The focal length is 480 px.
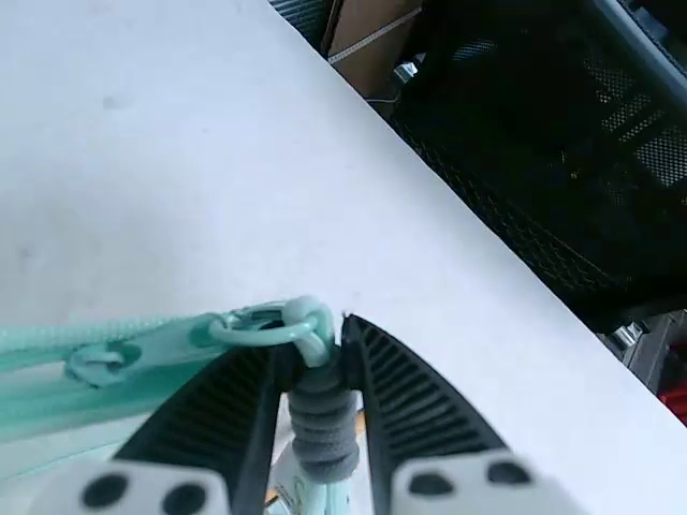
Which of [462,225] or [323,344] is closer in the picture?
[323,344]

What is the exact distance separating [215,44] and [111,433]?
13.51 inches

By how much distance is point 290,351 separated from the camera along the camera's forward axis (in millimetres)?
127

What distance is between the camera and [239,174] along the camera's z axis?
0.396 meters

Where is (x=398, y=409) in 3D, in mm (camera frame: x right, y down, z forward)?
(9, 31, 99)

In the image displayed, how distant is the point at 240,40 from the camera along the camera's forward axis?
46.3cm

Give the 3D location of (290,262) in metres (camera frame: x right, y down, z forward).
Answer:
(-0.051, 0.003, 0.376)

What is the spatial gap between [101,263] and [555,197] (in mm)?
483

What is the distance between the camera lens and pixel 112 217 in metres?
0.339

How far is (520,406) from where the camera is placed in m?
0.395

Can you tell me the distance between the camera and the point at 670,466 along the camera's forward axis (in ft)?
1.395

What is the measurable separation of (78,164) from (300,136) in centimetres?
17.8

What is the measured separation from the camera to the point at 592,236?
0.580 m

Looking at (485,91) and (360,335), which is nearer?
(360,335)

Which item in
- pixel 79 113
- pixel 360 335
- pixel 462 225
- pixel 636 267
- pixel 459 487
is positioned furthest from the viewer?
pixel 636 267

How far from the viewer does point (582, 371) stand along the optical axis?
43.8cm

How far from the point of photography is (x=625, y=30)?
15.60 inches

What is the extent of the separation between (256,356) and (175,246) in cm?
25.6

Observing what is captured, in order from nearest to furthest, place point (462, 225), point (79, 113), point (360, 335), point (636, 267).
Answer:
point (360, 335) → point (79, 113) → point (462, 225) → point (636, 267)

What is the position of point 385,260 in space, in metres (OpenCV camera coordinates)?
(0.026, 0.002, 0.412)

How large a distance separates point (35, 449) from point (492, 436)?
0.898 ft

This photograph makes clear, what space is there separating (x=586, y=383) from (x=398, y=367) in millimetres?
383

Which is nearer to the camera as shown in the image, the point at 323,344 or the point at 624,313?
the point at 323,344
